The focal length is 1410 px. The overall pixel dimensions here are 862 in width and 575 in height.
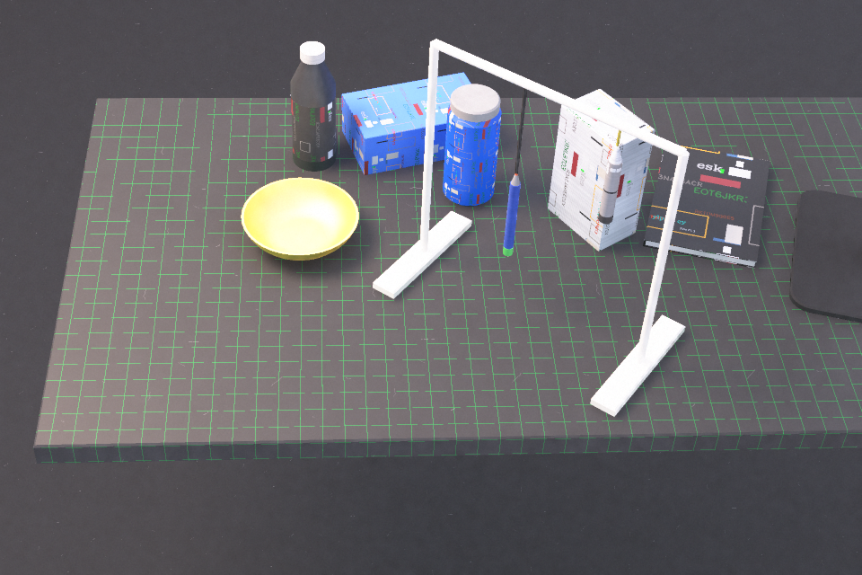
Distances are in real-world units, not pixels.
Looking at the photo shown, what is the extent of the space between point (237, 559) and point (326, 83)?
861 millimetres

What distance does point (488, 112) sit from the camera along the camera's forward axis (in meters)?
1.650

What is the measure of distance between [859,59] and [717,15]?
0.347 meters

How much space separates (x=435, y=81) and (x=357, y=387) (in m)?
0.338

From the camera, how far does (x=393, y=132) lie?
1.753 metres

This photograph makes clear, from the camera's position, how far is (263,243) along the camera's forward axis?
1.669 m

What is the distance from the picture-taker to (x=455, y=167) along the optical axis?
1.707m

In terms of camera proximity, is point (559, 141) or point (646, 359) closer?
point (646, 359)

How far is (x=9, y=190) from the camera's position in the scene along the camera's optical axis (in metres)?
2.817

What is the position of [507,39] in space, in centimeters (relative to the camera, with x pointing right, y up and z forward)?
(17.8, 57.2, 326.8)

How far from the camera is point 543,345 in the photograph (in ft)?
5.199

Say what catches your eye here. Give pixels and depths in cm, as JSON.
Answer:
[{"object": "box", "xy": [396, 123], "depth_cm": 176.6}]

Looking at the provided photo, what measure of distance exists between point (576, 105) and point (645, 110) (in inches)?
20.98

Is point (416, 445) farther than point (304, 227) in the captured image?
No

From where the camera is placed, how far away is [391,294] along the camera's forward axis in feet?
5.320

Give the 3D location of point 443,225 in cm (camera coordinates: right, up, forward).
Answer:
(1.5, 7.5, 170.5)

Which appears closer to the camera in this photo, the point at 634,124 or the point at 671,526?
the point at 634,124

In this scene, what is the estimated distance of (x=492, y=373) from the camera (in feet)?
5.089
